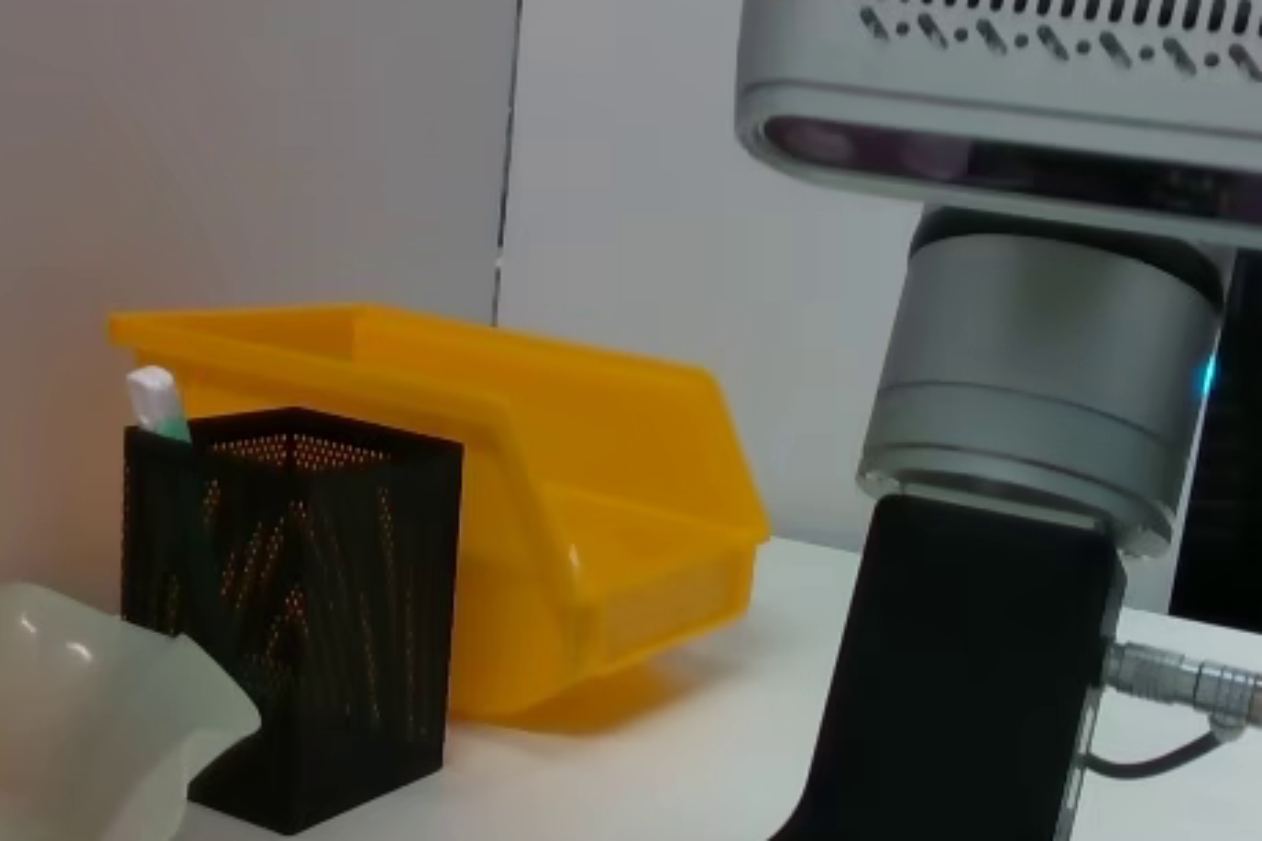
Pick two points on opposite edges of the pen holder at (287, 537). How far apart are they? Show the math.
True size ~ 9.6 cm
Edges: (126, 617), (453, 624)
Apparent size = sqrt((453 - 126)**2 + (624 - 617)**2) = 327 px
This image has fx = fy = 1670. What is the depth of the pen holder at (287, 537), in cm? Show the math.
Distance = focal length * true size / apparent size = 1670 * 9.6 / 327 = 49.0 cm
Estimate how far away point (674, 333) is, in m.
0.941
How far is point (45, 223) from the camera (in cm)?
64.1
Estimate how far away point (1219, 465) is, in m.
2.002
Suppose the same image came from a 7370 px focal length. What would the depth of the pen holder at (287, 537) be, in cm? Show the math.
Distance = focal length * true size / apparent size = 7370 * 9.6 / 327 = 216.4 cm
